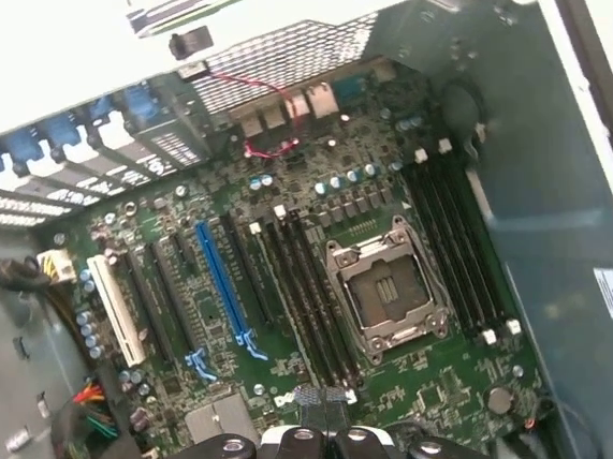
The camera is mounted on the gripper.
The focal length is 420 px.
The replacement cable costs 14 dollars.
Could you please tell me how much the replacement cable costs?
The replacement cable costs 14 dollars.
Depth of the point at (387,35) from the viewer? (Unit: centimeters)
26.7 cm
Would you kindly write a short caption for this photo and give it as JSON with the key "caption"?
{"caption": "Inside an open computer case, seen from above"}
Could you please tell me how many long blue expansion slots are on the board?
There is one long blue expansion slot.
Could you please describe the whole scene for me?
The photo looks down into an open computer case with a green circuit board mounted inside. The board has a metal-framed processor socket, long dark memory slots on either side of it, and several expansion slots to the left. Part of a dark gripper is visible at the bottom edge.
